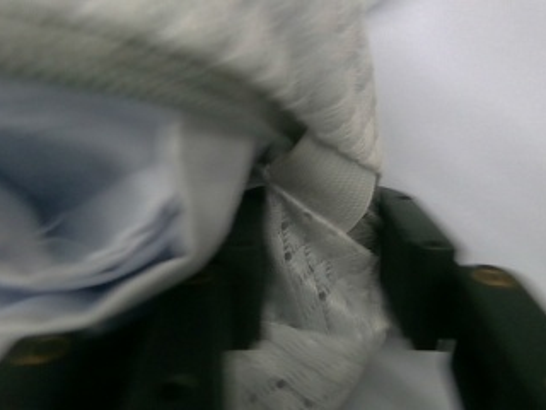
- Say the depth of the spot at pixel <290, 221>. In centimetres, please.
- 10.0 cm
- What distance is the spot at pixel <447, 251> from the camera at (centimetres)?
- 7.6 cm
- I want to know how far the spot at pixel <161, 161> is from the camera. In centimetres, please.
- 7.2 cm
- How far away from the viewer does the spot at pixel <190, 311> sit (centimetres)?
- 6.6 cm
